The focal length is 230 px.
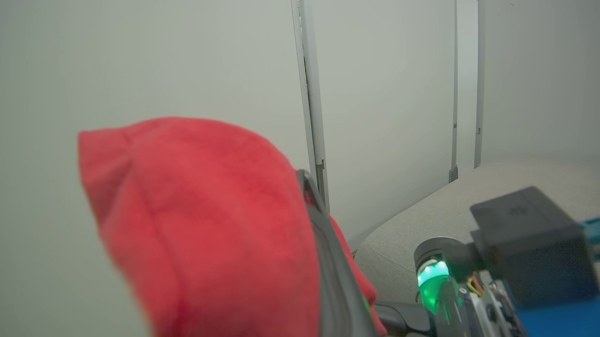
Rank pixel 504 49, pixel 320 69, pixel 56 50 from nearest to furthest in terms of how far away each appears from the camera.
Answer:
pixel 56 50 → pixel 320 69 → pixel 504 49

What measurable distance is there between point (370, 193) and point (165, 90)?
826 millimetres

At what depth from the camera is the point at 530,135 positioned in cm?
111.3

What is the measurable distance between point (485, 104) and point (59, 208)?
175.6 centimetres

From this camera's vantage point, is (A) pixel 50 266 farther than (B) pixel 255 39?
No

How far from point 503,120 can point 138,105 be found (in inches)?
63.45

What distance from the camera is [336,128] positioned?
31.87 inches

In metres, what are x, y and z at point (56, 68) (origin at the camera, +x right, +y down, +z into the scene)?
(-0.423, -0.162, 0.371)

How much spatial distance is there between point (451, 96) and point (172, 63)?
1.447m

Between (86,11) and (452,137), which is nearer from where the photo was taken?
(86,11)

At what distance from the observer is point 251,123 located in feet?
2.011

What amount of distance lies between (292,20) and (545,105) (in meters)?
1.248

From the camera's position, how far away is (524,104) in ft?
3.611

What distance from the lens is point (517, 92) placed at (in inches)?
43.78

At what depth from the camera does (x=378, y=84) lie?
91.4 cm

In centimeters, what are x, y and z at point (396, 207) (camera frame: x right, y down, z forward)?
(47.6, 22.9, 113.0)

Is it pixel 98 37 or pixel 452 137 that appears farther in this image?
pixel 452 137

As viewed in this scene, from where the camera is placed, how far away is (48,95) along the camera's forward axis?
37.0 cm

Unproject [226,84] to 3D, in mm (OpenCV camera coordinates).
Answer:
(-182, -189, 558)

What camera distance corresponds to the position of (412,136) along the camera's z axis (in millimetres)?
1124

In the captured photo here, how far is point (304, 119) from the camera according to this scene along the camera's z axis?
72.4 centimetres

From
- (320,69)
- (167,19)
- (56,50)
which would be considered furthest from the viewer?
(320,69)

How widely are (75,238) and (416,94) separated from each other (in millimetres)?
1284
